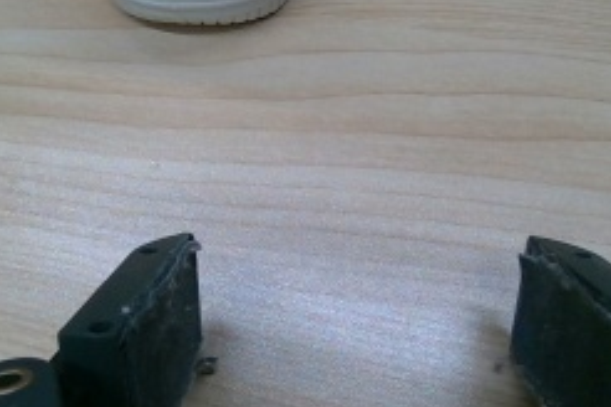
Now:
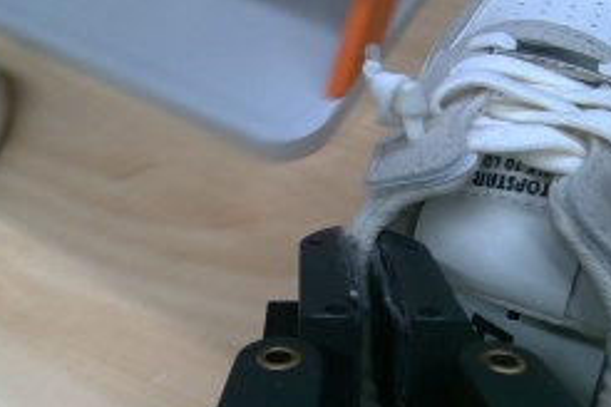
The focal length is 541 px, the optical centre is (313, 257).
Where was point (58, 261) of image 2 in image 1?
out of view
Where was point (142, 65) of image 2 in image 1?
out of view
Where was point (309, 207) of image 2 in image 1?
out of view
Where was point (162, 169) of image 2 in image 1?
out of view
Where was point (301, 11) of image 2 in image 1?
out of view
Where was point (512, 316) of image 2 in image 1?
out of view
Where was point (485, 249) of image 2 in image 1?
out of view
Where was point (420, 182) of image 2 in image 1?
out of view
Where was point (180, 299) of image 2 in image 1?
out of view
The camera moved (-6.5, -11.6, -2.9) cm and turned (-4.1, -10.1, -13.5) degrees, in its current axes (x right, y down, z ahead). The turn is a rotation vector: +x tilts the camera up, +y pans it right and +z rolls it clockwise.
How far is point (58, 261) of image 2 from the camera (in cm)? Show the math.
In image 1: out of view, so can't triangulate
Estimated depth ~ 20.1 cm
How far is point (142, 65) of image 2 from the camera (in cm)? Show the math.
In image 1: out of view, so can't triangulate
Estimated depth ~ 22.9 cm
